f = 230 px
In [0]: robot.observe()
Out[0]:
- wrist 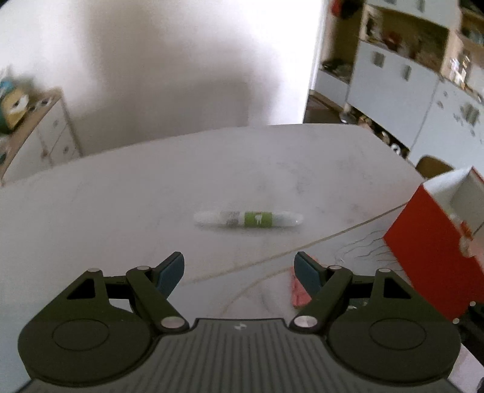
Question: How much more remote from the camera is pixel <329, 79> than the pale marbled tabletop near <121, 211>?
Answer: Looks like 196.6 cm.

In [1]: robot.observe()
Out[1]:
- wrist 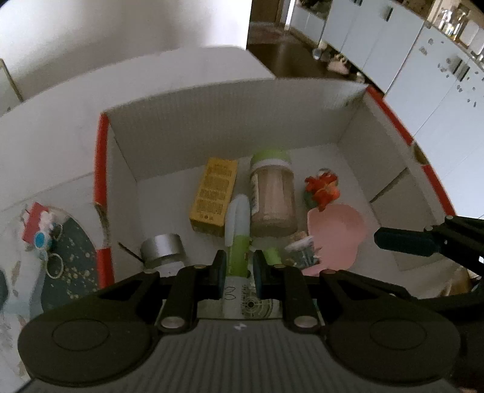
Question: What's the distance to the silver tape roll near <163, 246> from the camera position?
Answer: Its depth is about 17.3 cm.

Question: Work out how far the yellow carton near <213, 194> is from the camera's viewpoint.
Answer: Roughly 20.3 cm.

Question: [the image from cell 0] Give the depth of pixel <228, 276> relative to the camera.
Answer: About 23.6 cm.

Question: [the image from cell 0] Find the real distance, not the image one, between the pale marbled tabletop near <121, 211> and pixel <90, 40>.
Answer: Just about 82.4 cm.

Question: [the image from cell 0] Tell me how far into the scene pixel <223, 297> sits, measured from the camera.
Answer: The camera is 21.9 cm from pixel <223, 297>.

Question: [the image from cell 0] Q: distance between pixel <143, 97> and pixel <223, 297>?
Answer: Estimated: 93.3 cm.

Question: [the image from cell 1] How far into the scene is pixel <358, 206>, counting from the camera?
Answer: Looks like 25.0 cm.

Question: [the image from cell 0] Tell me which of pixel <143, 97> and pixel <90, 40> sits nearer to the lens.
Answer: I'd say pixel <90, 40>.

